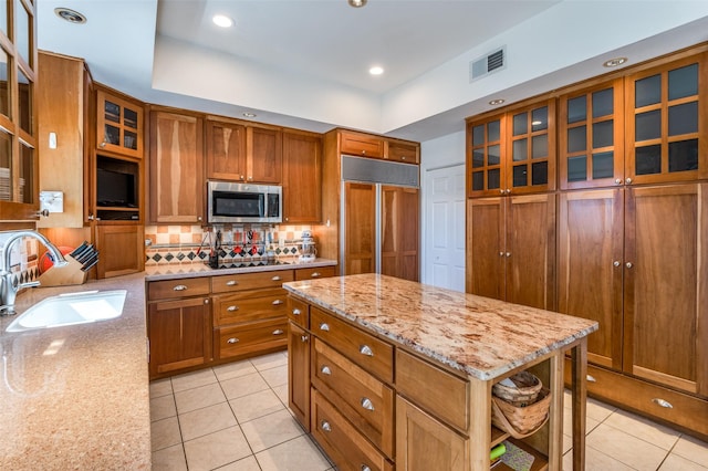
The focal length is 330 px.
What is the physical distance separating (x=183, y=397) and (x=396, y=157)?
342 cm

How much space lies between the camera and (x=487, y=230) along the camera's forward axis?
10.8ft

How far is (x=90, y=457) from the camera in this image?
0.62 metres

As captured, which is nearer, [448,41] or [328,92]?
[448,41]

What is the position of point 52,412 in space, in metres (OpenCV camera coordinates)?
(-0.71, 0.42, 0.77)

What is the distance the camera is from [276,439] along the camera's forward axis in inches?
83.2

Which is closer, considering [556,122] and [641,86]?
[641,86]

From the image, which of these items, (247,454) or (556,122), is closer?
(247,454)

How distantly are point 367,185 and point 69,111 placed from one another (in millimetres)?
2758

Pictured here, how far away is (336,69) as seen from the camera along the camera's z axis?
3.34m

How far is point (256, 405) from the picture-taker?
98.5 inches

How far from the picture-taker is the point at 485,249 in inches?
131

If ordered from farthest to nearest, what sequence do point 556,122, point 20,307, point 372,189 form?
point 372,189 > point 556,122 > point 20,307

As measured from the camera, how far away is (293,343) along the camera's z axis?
86.8 inches

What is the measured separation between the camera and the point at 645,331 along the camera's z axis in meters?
2.29

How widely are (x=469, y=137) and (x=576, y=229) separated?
1.41 m

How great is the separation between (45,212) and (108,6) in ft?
4.16

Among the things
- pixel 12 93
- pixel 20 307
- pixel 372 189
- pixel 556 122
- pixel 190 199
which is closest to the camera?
pixel 12 93

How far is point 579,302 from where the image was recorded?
2.62m

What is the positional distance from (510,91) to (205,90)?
263cm

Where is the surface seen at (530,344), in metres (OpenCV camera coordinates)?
(0.64, 0.39, 1.19)

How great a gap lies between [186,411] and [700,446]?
339cm

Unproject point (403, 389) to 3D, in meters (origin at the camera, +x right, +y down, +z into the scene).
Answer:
(0.19, 0.60, 1.28)
